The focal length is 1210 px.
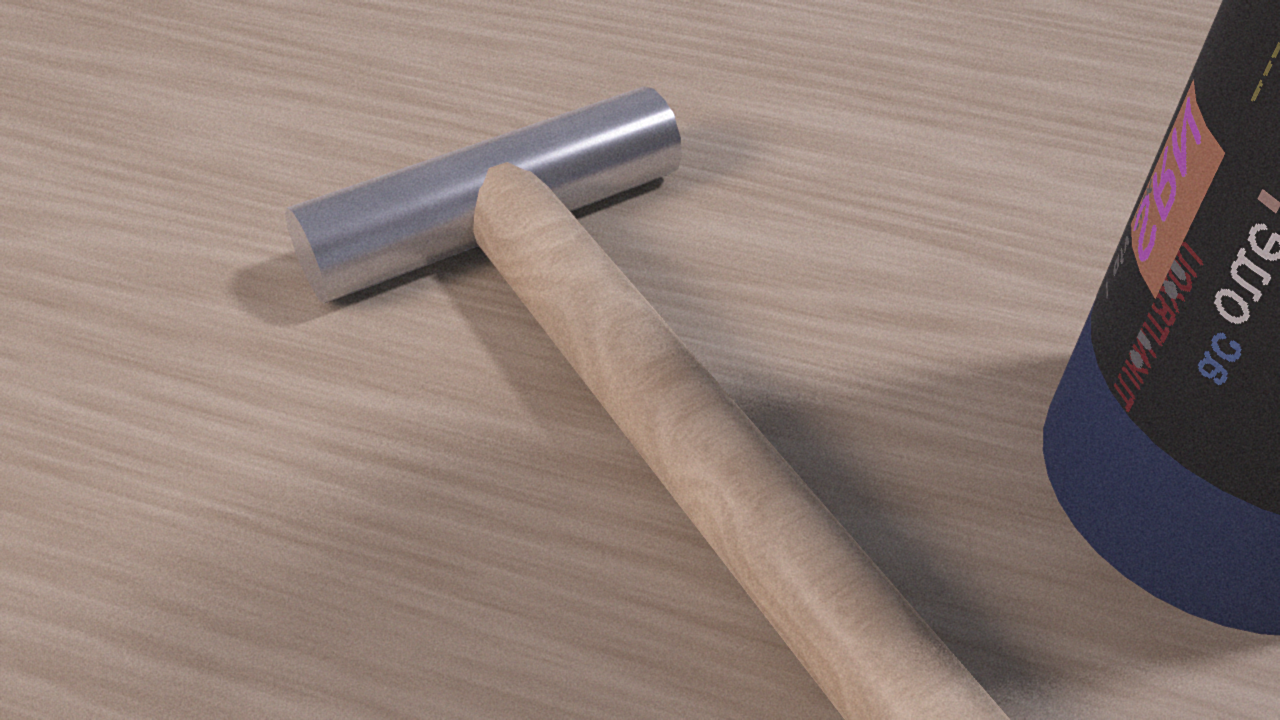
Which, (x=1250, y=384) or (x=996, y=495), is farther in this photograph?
(x=996, y=495)

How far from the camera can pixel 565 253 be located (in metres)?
0.305

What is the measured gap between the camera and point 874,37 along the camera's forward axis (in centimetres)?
42.1

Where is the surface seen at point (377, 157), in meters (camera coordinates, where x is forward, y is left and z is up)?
(0.369, 0.080, 0.062)

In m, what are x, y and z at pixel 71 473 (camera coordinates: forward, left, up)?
(0.286, 0.135, -0.027)

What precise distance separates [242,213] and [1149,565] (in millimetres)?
258

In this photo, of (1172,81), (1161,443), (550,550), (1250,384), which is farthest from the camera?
(1172,81)

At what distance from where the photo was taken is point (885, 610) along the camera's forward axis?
23.8 cm

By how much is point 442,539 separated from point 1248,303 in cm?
17.3

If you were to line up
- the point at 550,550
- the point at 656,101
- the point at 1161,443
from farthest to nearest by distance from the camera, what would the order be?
the point at 656,101, the point at 550,550, the point at 1161,443

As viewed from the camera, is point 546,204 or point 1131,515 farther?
point 546,204

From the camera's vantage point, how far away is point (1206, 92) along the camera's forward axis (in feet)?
0.714

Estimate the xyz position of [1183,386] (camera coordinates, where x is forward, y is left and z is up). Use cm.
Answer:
(23.7, -10.6, -0.5)

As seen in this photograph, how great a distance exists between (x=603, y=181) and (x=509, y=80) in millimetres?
77

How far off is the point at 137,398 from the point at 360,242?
68mm

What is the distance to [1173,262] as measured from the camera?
0.757 ft

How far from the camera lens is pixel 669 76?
402 mm

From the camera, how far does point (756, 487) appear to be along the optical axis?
25.7 cm

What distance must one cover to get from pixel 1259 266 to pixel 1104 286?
56 mm

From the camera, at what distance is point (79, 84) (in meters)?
0.390

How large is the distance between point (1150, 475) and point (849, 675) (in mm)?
79

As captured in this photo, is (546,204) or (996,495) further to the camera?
(546,204)

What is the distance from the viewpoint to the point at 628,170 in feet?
1.132
